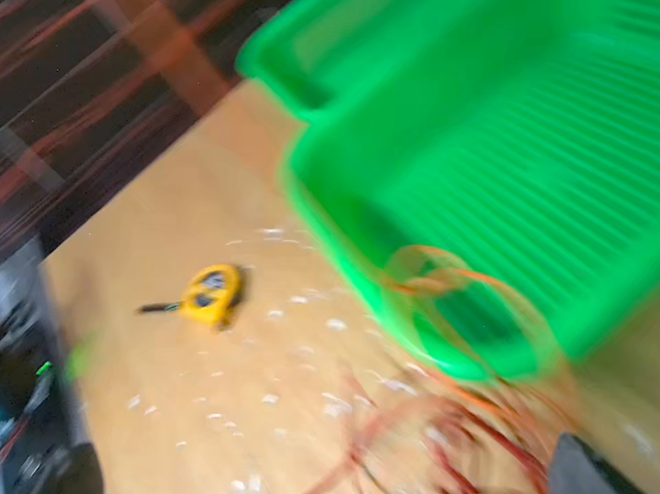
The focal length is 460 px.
Checking: how far is the yellow tape measure at (214, 293) from my camera right now? Tell me briefly.
About 0.457 m.
